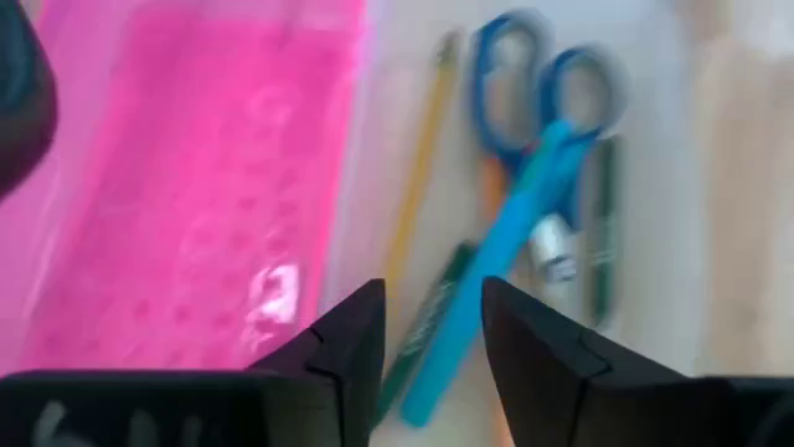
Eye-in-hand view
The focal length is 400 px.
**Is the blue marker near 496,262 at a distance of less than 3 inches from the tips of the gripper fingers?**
yes

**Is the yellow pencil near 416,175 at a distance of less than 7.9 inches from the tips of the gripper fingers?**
yes

